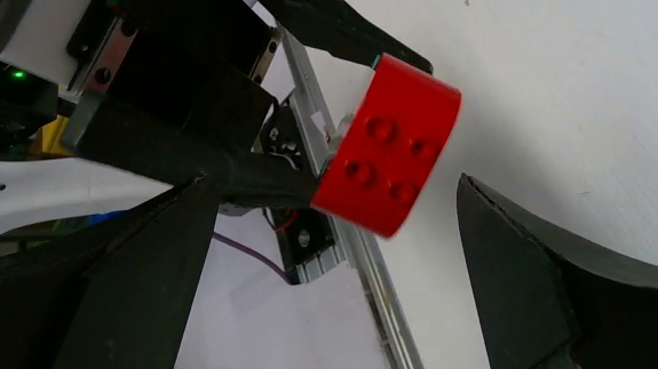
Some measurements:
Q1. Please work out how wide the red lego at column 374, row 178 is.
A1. 3.1 centimeters

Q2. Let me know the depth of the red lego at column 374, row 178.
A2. 15.1 centimeters

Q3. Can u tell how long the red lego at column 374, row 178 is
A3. 5.8 centimeters

